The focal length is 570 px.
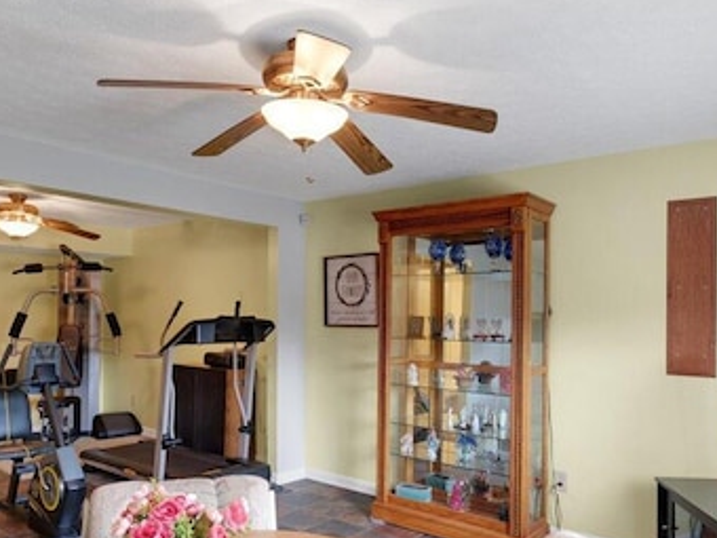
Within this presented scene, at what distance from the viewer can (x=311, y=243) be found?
494cm

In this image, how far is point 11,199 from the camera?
4.53m

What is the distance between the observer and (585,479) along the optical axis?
131 inches

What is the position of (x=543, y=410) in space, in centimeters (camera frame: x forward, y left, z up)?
(349, -115, -89)

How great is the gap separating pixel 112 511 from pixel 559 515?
2720mm

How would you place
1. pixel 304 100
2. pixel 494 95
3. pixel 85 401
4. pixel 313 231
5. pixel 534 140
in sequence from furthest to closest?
pixel 85 401
pixel 313 231
pixel 534 140
pixel 494 95
pixel 304 100

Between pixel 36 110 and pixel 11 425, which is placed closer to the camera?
pixel 36 110

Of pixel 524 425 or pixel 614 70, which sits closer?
pixel 614 70

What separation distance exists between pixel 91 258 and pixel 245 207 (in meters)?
3.36

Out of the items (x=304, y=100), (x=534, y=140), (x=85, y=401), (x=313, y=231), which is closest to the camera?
(x=304, y=100)

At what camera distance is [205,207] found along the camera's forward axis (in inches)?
164

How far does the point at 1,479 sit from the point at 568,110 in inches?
200

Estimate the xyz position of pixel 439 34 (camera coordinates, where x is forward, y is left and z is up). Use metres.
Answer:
(2.07, -0.28, 0.80)

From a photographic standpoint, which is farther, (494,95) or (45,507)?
(45,507)

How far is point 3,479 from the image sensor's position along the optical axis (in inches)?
184

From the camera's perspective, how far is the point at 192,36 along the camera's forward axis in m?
2.09

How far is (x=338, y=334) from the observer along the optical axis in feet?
15.4

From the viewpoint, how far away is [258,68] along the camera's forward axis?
7.69ft

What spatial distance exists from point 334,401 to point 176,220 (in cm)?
283

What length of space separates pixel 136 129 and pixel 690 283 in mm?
3070

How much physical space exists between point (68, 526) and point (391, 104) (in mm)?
3132

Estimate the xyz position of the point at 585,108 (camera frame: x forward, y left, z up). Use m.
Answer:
(2.71, -1.05, 0.72)

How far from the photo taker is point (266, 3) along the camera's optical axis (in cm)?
189
